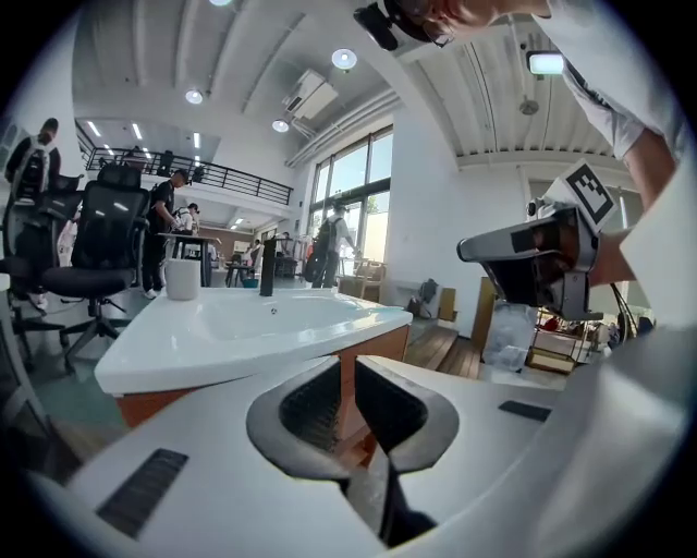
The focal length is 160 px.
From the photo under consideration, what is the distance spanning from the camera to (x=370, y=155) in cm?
404.6

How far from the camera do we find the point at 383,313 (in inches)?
18.43

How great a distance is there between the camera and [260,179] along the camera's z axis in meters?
5.512

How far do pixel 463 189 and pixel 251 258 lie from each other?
153.73 inches

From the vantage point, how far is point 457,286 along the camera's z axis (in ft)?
7.856

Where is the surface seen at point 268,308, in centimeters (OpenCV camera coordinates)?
(-23.4, 9.8, 44.6)

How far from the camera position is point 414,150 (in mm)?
2854

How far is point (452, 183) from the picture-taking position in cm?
240.2

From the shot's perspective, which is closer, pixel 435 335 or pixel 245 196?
pixel 435 335

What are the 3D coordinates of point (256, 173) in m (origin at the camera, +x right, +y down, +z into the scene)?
(-3.638, -3.987, 5.392)

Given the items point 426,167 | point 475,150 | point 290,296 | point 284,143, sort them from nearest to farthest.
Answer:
point 290,296, point 475,150, point 426,167, point 284,143

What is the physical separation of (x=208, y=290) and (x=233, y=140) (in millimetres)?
7575

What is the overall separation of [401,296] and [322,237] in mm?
1797

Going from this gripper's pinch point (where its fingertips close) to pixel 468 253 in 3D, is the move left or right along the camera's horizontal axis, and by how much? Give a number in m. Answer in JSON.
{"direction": "right", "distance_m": 0.126}

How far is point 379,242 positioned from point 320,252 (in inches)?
77.71

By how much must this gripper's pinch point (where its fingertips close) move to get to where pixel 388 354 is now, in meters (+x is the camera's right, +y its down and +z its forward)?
(0.095, 0.157, 0.296)

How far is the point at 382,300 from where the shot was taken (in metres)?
3.267

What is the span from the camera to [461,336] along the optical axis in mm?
2290

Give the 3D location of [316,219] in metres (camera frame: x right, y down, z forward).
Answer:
(-1.176, -1.997, 5.693)

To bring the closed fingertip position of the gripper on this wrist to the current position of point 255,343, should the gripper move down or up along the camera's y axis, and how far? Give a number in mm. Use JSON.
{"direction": "down", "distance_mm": 46}

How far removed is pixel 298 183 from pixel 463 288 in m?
6.813

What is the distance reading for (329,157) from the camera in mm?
5377

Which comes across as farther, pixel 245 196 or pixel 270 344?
pixel 245 196

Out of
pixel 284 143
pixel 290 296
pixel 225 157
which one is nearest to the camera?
pixel 290 296

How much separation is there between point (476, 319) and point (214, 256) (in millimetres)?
5089

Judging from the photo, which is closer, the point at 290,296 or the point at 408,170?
the point at 290,296

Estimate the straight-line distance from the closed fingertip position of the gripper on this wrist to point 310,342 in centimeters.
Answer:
16.0
